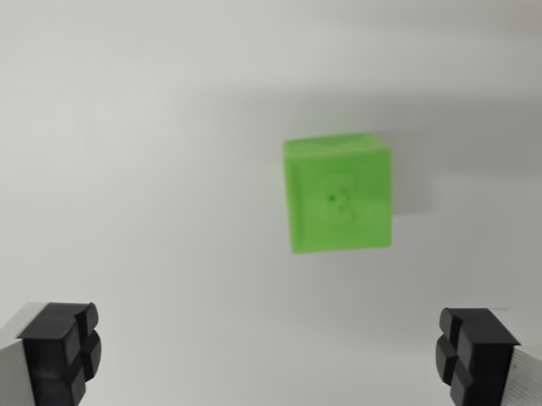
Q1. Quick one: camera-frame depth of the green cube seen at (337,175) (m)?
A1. approximately 0.225 m

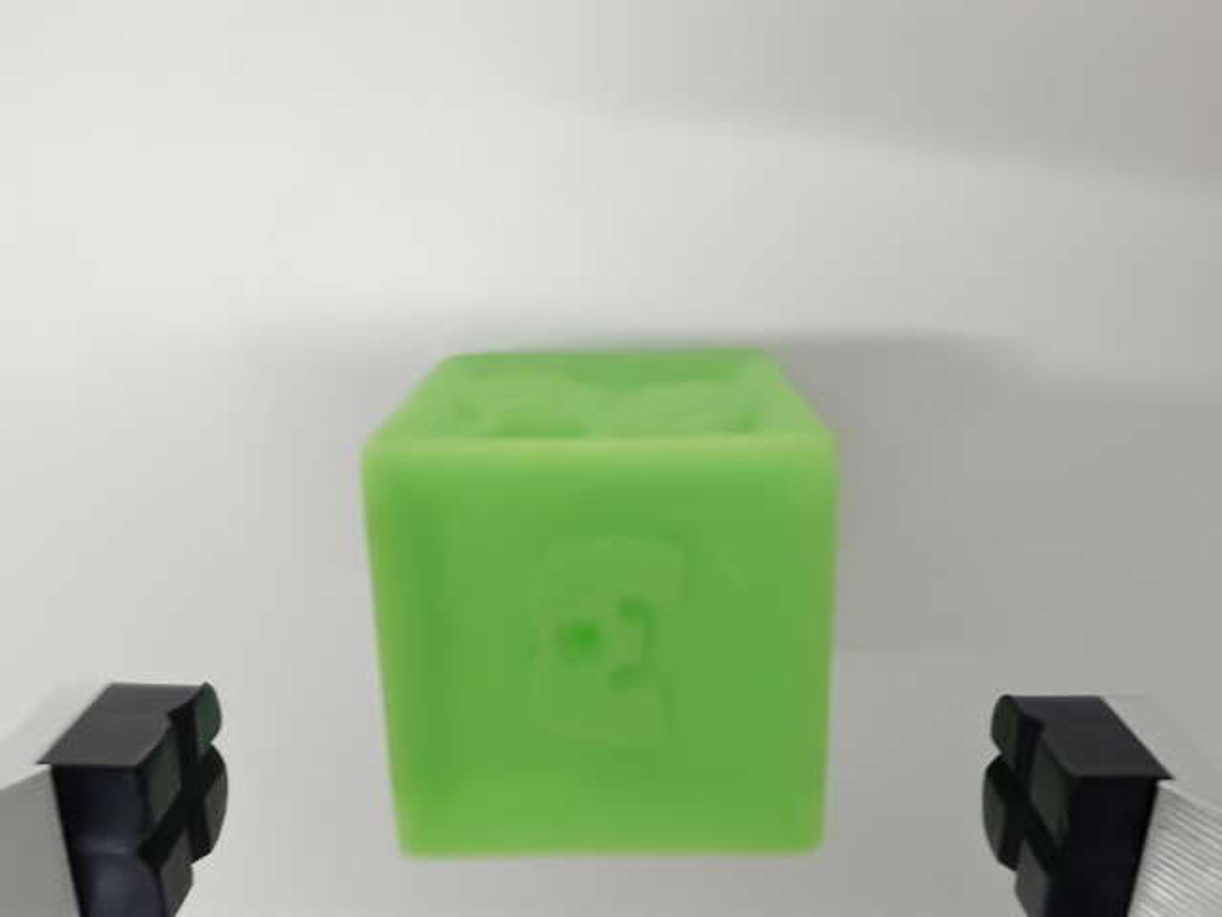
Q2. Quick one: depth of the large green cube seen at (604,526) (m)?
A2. approximately 0.114 m

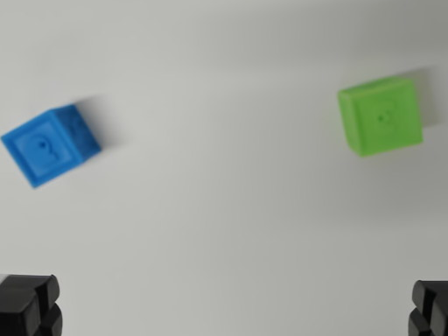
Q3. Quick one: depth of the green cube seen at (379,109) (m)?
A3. approximately 0.378 m

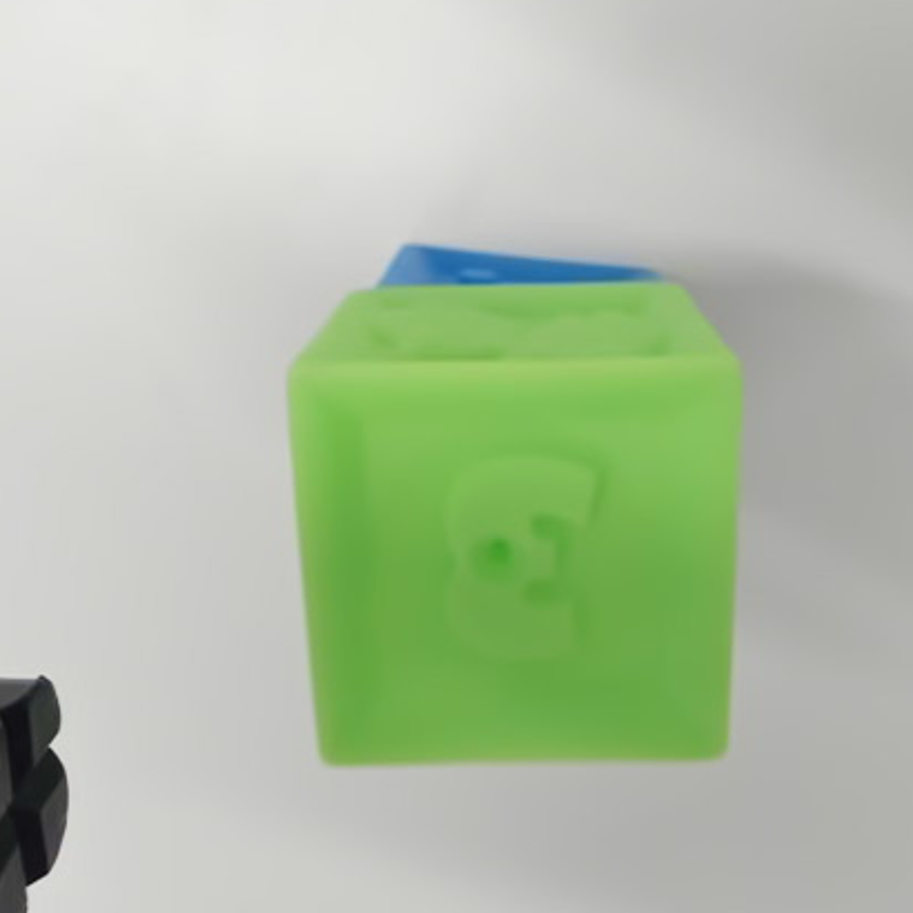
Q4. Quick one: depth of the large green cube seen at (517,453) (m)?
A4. approximately 0.139 m

